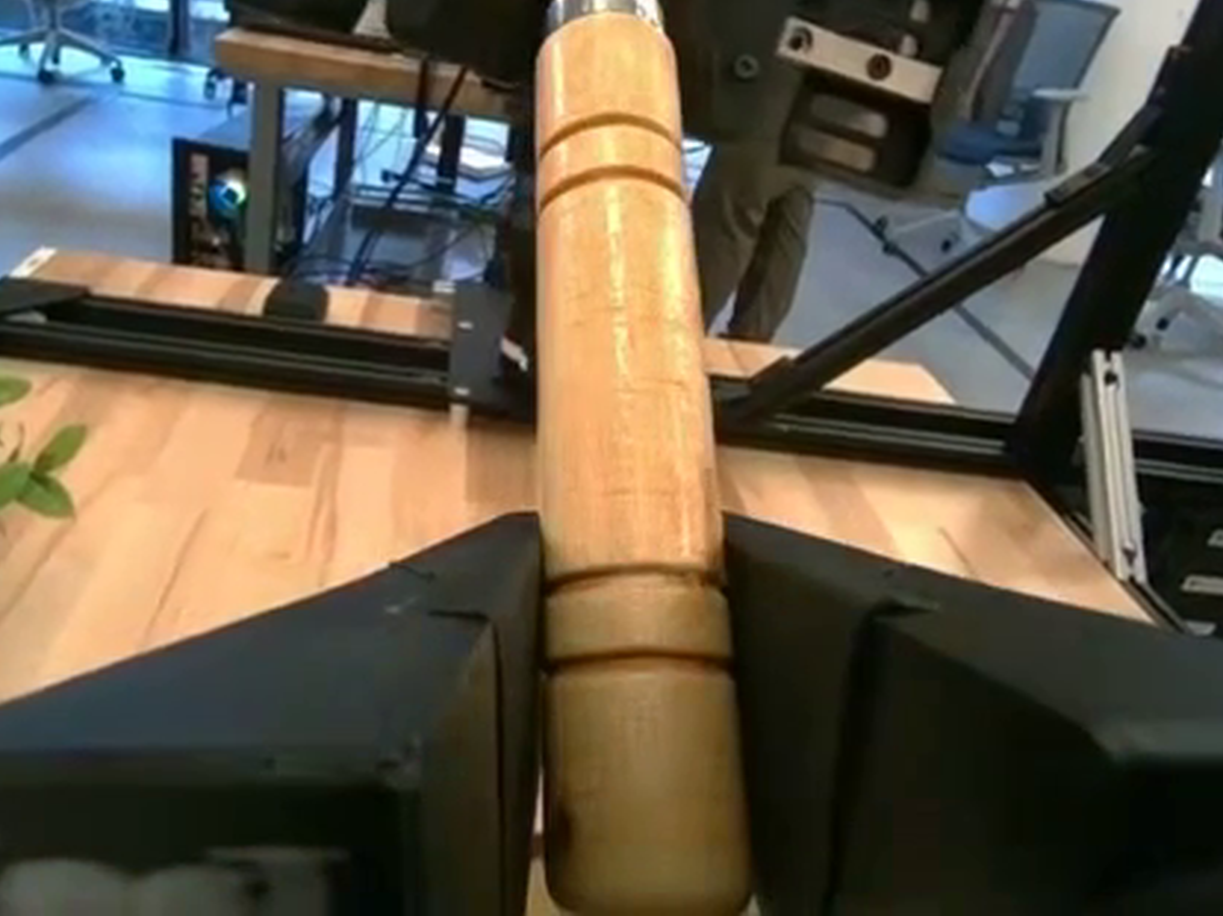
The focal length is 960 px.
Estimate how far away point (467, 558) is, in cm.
8.7
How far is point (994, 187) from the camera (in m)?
4.265
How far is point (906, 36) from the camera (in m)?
0.230
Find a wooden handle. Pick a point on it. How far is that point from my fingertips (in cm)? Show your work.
Where the fingertips would meet: pixel (610, 562), depth ~ 11.0 cm
Wooden handle: pixel (632, 696), depth ~ 8.5 cm
Ahead = object depth - fingertip depth = 8.5 - 11.0 = -2.5 cm
Right of the fingertips ~ 0.0 cm
Down from the fingertips ~ 0.8 cm
Straight-line distance = sqrt(ahead**2 + right**2 + down**2) = sqrt((-2.5)**2 + 0.0**2 + 0.8**2) = 2.6 cm
